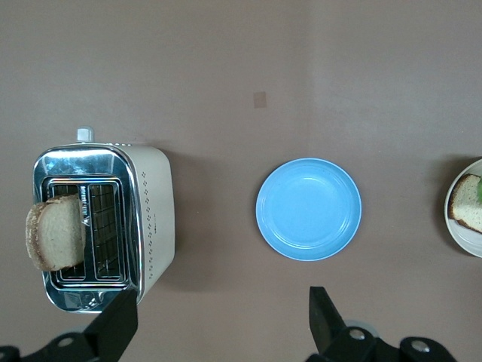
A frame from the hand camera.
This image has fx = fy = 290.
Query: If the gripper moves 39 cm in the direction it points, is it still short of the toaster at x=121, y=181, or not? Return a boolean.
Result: False
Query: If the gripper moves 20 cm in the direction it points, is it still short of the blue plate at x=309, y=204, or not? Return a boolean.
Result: True
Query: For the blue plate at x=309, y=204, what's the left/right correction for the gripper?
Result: 13.7 cm to the right
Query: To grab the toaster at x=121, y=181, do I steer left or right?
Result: Left
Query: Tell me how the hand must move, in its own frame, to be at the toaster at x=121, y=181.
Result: 15.8 cm to the left, 4.5 cm up and 24.2 cm forward
